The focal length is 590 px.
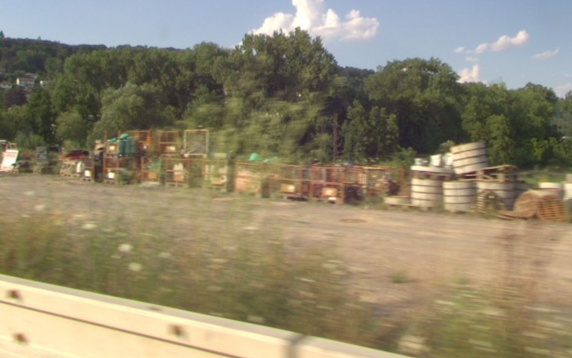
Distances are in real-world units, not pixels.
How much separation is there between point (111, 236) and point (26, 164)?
20749 mm

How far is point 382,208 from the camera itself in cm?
1432

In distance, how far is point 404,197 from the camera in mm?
15196

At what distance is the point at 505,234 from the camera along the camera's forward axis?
10244mm

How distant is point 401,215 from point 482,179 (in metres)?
2.36

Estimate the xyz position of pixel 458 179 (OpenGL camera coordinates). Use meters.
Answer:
(4.62, -0.02, -15.73)

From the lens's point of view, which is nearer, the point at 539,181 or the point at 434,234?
the point at 434,234

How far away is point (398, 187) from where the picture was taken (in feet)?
56.2

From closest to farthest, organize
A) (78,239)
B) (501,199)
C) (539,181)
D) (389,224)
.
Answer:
1. (78,239)
2. (389,224)
3. (501,199)
4. (539,181)

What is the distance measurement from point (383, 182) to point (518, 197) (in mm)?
3946

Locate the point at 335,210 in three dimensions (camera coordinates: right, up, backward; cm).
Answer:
(114, -69, -1366)

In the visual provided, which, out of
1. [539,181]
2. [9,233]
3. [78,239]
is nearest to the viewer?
[9,233]

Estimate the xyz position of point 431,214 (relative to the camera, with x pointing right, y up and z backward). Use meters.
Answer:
(3.31, -0.77, -13.43)

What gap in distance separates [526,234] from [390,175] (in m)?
7.03

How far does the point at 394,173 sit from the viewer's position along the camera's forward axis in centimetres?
1802

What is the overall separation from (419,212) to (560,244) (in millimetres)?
4603

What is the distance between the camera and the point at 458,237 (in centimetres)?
996

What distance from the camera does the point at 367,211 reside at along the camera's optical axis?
13855 millimetres

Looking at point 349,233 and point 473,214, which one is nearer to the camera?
point 349,233

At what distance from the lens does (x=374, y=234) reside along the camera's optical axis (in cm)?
1020

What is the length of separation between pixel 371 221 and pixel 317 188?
13.8 feet

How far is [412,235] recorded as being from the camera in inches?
400

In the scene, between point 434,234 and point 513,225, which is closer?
point 434,234
